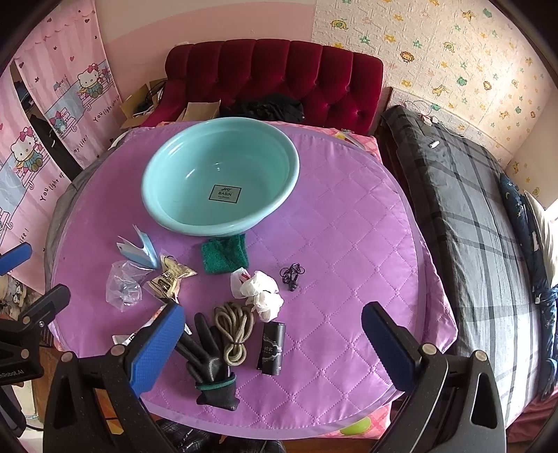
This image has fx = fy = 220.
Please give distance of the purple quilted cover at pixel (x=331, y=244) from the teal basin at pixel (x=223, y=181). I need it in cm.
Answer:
It comes to 25.0cm.
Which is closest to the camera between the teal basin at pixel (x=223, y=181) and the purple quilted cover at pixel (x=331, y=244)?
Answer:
The purple quilted cover sits closer.
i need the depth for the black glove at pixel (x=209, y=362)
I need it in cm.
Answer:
24.8cm.
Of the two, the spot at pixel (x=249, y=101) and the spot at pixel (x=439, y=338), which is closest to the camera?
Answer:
The nearer one is the spot at pixel (x=439, y=338).
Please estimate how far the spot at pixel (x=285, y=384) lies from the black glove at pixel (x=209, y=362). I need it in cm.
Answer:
approx 11.6cm
